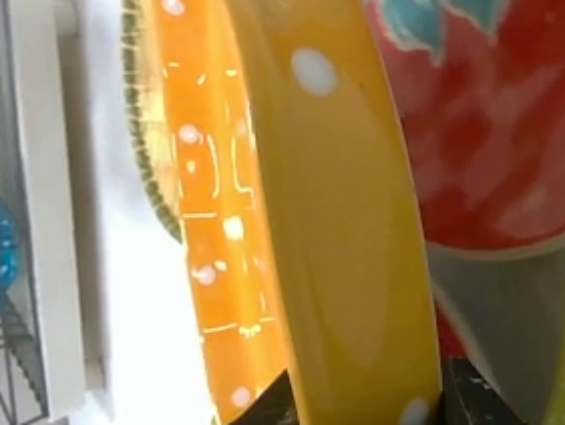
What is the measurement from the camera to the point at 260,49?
113mm

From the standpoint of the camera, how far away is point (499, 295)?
23.6 centimetres

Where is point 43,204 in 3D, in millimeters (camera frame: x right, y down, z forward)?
(-190, -5, 666)

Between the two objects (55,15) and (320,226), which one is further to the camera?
(55,15)

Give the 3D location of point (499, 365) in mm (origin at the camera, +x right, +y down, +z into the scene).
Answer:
(67, 47, 237)

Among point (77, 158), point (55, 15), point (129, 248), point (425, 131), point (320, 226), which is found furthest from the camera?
point (77, 158)

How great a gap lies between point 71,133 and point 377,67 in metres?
0.621

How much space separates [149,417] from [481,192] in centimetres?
46.2

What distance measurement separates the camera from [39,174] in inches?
25.93

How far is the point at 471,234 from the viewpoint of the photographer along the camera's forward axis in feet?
0.708

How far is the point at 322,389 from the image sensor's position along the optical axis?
0.110m

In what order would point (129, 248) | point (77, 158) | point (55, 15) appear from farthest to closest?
point (77, 158), point (55, 15), point (129, 248)

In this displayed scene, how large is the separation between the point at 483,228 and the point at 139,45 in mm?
314

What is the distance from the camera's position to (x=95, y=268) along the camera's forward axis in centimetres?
70.8

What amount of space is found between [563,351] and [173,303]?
1.225 feet

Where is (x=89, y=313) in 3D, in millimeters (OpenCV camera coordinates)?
(-170, 91, 731)

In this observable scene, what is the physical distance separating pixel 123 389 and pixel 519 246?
53.9cm

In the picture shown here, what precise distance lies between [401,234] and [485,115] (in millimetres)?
116

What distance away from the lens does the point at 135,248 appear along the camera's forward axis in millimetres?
597

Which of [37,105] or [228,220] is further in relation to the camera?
[37,105]

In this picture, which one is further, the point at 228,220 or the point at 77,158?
the point at 77,158

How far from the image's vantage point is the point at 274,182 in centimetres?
11.0

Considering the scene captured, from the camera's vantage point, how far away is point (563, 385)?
19.2 cm
